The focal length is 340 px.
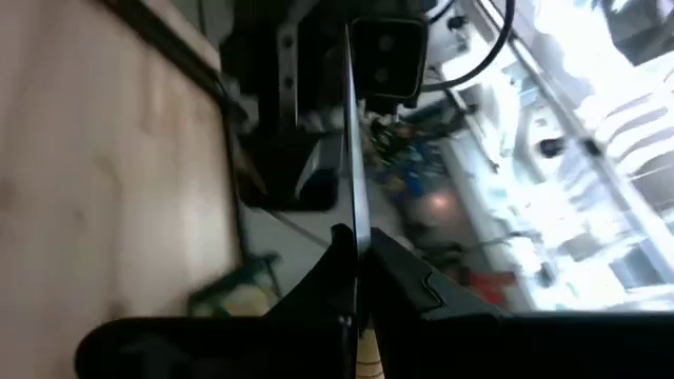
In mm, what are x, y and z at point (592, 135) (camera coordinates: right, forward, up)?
(2005, 2643, 404)

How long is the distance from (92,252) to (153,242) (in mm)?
84

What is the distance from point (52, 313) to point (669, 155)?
3419mm

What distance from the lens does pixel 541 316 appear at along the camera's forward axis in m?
0.035

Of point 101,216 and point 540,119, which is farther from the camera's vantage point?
point 540,119

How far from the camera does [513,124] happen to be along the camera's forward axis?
359.5 centimetres

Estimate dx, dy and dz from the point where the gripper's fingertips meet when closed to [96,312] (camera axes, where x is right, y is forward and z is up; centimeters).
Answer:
(-24.7, 22.6, -10.5)

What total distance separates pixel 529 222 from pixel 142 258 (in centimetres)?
414.1

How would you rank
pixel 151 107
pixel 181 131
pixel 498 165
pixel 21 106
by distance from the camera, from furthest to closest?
1. pixel 498 165
2. pixel 181 131
3. pixel 151 107
4. pixel 21 106

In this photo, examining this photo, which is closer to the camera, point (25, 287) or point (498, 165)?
point (25, 287)

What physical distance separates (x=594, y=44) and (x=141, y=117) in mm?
3082

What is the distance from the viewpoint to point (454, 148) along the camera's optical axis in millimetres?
4285

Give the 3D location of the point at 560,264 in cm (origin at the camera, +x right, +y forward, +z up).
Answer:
(238.2, 358.5, -82.1)

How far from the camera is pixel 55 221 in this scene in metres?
0.333

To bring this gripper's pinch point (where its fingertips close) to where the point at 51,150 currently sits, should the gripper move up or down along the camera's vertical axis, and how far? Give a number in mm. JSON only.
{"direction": "up", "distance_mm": 58}

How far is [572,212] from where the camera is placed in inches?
135.81

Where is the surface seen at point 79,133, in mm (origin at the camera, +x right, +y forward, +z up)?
(-300, 398, 63)

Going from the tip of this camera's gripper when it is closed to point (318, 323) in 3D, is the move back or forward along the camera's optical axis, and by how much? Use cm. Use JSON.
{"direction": "back", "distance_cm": 7.4}

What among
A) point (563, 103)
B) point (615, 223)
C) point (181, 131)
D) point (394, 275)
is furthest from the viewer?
point (615, 223)

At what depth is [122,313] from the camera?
36.0cm

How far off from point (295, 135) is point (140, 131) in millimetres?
397

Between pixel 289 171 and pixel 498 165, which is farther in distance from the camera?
pixel 498 165

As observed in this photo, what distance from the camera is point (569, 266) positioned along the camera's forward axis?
352.7 cm

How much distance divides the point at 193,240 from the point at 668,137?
322.6 cm

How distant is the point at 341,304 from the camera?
0.201 feet

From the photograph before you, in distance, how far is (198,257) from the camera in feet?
1.661

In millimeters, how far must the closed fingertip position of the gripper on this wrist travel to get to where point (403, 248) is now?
22
